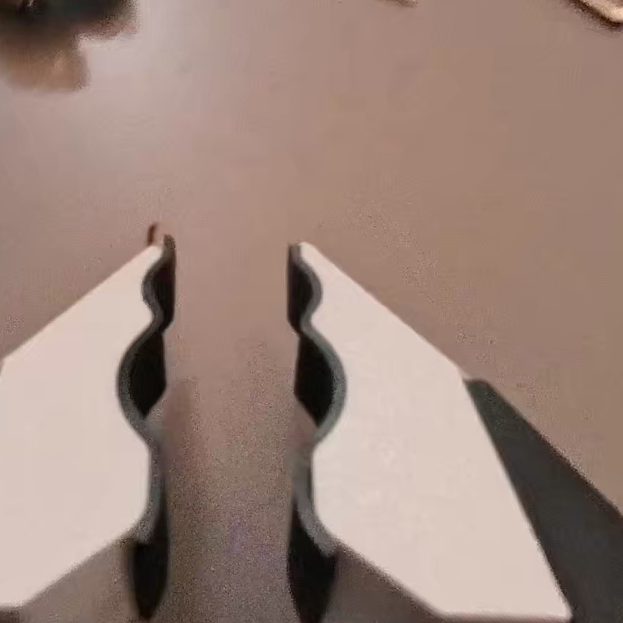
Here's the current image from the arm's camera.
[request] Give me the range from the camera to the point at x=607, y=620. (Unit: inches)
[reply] 2.7in
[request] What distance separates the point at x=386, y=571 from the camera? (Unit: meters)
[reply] 0.069m
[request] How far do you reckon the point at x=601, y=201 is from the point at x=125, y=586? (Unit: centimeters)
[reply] 19.6cm
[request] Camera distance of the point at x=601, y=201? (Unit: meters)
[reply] 0.217m
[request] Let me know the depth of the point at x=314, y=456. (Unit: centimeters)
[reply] 8.1cm
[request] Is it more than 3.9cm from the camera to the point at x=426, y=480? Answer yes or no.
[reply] yes
